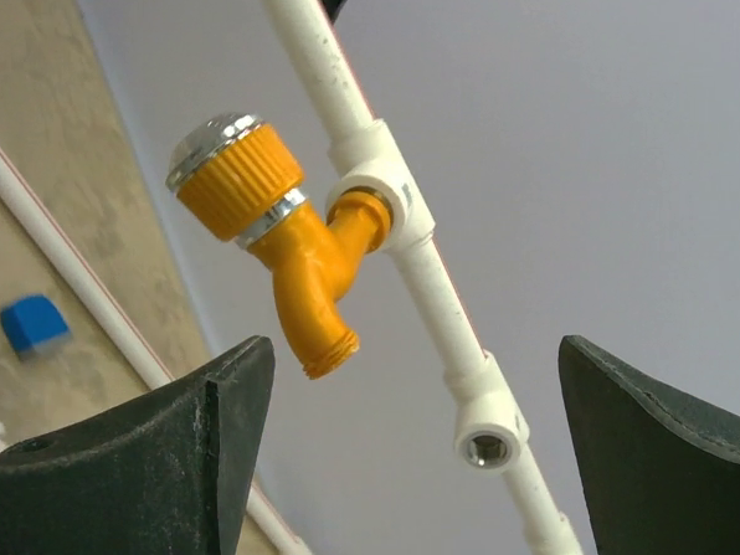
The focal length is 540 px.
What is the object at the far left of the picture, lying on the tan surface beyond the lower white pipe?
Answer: A small blue block-like object.
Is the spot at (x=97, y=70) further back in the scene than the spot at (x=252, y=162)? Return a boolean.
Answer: True
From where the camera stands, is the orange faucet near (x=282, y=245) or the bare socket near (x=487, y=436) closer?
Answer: orange faucet
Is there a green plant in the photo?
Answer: No, there is no green plant in the photo.
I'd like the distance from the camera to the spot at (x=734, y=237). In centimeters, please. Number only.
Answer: 53.8
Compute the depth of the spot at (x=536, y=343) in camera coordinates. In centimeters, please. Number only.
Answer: 61.9
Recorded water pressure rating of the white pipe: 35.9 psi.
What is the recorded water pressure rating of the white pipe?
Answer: The recorded water pressure rating of the white pipe is 35.9 psi.
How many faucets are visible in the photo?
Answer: There is one faucet visible.
